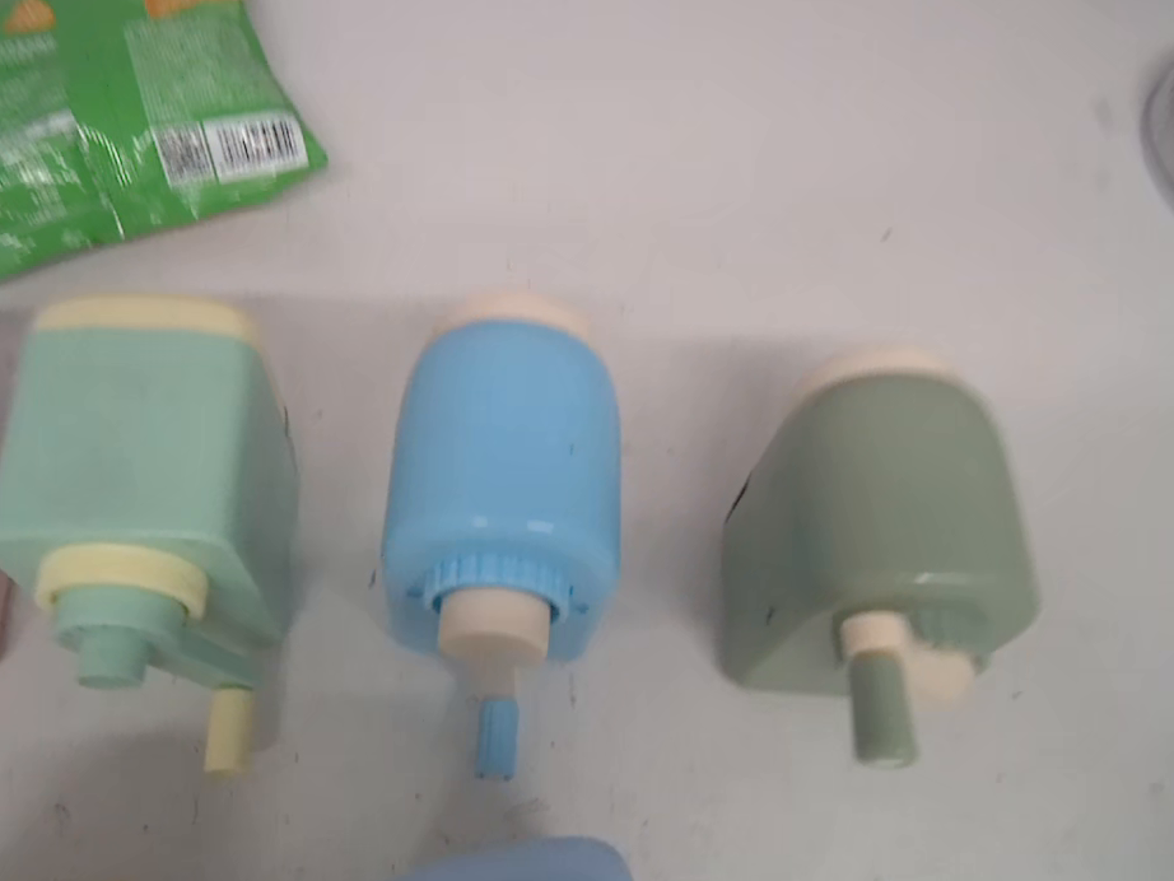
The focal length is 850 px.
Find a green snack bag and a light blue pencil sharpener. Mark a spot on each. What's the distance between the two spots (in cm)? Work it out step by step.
Green snack bag: at (124, 122), depth: about 28.8 cm
Light blue pencil sharpener: at (506, 451), depth: about 19.1 cm
Difference in the image plane: about 16.5 cm
Depth difference = 28.8 - 19.1 = 9.7 cm
Distance = sqrt(difference in the image plane^2 + depth difference^2) = sqrt(16.5^2 + 9.7^2) = 19.1 cm
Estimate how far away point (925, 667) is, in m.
0.20
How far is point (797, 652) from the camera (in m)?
0.22
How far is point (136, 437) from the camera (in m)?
0.19
